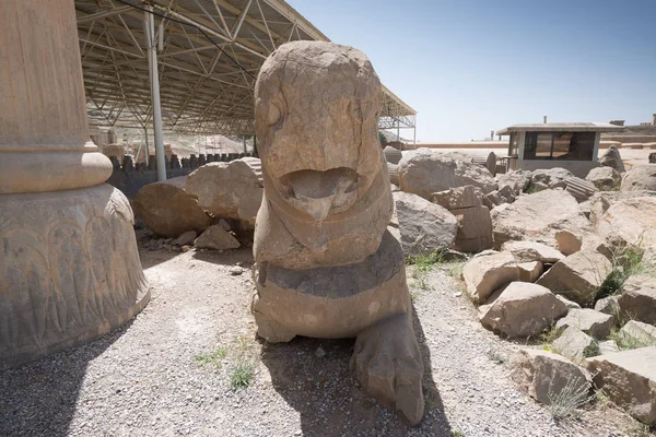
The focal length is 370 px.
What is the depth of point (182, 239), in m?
4.232
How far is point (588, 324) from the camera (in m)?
2.242
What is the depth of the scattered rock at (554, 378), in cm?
179.7
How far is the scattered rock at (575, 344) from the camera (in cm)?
205.7
